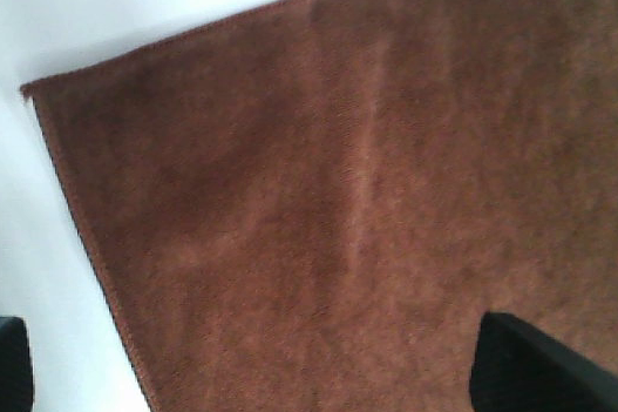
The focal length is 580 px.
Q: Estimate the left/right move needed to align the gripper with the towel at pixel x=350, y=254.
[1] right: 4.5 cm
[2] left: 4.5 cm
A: [1]
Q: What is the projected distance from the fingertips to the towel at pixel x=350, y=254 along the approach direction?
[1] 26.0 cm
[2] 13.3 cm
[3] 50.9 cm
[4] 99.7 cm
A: [2]
